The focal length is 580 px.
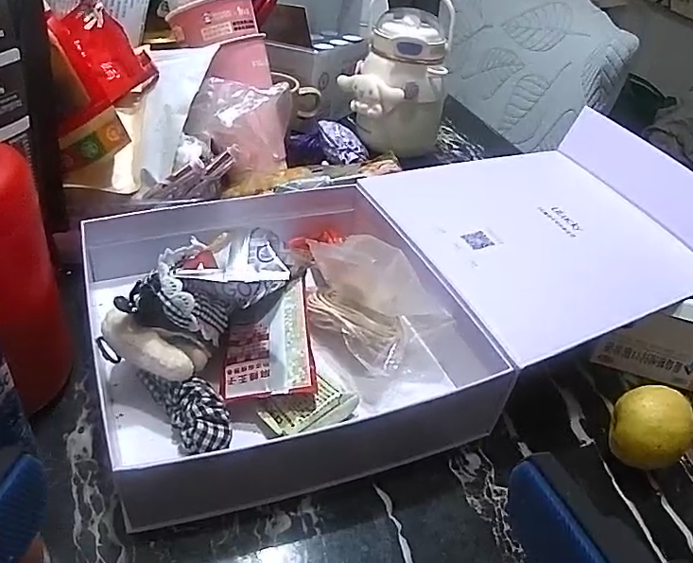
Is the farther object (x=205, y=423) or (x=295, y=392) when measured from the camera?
(x=295, y=392)

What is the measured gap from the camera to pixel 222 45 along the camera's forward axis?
0.475 m

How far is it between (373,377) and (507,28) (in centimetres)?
68.7

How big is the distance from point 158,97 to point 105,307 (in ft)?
0.625

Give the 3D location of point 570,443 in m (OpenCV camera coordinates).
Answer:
(0.151, 0.105, 0.355)

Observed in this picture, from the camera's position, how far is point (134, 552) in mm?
260

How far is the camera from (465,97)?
89.0 cm

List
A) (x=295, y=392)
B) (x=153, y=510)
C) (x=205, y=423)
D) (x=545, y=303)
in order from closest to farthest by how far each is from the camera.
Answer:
(x=153, y=510) < (x=205, y=423) < (x=295, y=392) < (x=545, y=303)

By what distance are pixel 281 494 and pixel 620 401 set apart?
0.218 metres

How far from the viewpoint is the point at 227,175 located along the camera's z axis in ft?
1.543

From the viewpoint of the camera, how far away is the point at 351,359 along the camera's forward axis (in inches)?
14.96

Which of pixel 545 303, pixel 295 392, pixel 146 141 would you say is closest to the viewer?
pixel 295 392

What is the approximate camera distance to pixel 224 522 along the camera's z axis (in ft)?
0.929

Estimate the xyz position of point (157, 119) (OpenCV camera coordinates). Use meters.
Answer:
(-0.156, -0.137, 0.455)

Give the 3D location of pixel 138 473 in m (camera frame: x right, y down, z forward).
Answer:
(-0.093, 0.088, 0.241)

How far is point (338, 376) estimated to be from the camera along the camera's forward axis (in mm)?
373

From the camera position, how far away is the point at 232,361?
35.1 cm

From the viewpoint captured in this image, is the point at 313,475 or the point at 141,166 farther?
the point at 141,166

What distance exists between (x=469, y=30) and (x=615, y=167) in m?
0.499

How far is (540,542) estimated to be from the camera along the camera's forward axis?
100 mm

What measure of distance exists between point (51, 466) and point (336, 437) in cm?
16.6

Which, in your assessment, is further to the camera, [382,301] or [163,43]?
[163,43]

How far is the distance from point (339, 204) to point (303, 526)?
267mm
